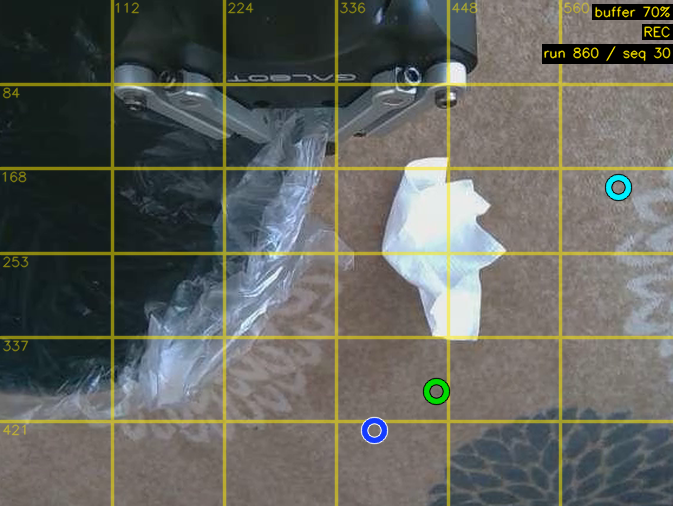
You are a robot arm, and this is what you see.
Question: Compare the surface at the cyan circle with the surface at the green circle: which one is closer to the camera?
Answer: the surface at the cyan circle

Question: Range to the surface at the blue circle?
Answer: 24.2 inches

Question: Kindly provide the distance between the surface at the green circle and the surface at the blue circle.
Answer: 4.0 inches

